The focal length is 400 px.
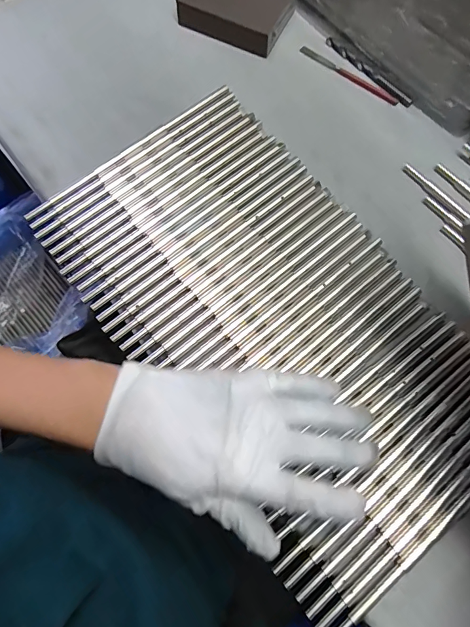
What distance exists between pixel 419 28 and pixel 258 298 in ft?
0.850

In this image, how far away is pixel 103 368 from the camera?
0.243 metres

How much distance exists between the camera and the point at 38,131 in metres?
0.366

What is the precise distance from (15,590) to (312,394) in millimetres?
182

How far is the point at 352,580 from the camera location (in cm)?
25.4

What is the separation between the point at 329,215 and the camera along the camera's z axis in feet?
1.081

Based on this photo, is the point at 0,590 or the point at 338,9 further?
the point at 338,9

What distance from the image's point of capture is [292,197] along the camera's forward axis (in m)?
0.334

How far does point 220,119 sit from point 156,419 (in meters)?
0.270

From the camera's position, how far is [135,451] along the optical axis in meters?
0.222

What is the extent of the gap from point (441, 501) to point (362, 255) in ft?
0.607

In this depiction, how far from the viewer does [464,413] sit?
0.284 metres

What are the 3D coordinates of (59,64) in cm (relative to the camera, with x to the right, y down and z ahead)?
(-17.2, -24.4, 38.8)

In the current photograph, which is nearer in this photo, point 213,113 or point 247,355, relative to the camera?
point 247,355

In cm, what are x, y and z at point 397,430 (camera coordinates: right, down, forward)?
(11.5, 8.3, 28.0)

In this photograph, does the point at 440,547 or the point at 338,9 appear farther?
the point at 338,9

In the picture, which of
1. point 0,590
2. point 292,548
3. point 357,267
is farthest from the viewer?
point 357,267

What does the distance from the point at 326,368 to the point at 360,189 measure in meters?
0.159

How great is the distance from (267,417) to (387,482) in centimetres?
10.4

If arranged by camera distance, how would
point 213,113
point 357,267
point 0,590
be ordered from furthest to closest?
point 213,113 > point 357,267 > point 0,590

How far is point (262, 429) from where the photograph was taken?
0.235 metres

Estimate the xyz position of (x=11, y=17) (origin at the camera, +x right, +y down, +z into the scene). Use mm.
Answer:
(-227, -301, 402)

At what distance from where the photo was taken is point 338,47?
1.255 feet
